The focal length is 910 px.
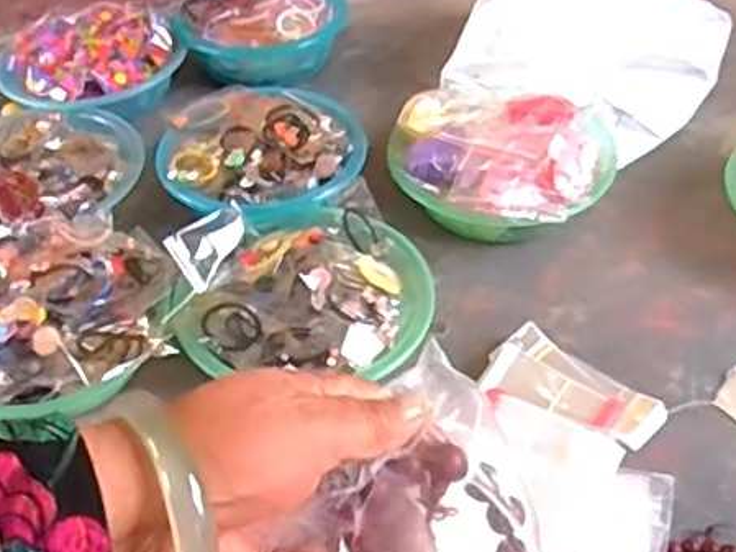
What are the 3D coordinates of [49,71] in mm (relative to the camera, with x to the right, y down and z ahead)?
(-389, -249, 1116)

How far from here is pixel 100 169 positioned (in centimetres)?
99.6

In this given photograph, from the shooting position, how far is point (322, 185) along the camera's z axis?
95.4cm

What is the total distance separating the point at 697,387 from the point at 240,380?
65.9cm

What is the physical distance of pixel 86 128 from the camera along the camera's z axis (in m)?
1.047

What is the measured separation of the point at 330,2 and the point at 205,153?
37.0 cm

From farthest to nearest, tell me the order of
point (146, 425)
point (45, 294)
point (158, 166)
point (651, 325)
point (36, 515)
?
point (158, 166), point (651, 325), point (45, 294), point (146, 425), point (36, 515)

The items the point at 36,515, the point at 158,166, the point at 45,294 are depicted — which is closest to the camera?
the point at 36,515

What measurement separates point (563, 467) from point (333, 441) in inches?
20.06

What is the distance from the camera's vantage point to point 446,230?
1014 millimetres

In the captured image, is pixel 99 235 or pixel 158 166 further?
pixel 158 166

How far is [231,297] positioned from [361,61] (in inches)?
20.88

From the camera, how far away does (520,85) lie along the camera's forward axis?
1.091 m

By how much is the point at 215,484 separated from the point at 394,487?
8.0 cm

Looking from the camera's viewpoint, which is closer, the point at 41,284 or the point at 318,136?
the point at 41,284

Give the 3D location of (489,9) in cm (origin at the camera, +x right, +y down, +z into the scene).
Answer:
(14.8, -32.6, 114.5)

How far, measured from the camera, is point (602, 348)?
2.915 feet

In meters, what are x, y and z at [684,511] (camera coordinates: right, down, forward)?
(0.263, 0.197, 0.758)

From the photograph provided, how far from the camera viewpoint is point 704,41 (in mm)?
1199

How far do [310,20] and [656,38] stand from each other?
0.442 metres

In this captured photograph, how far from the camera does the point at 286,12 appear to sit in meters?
1.216

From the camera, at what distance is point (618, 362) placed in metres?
0.877

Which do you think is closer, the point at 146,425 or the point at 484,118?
the point at 146,425
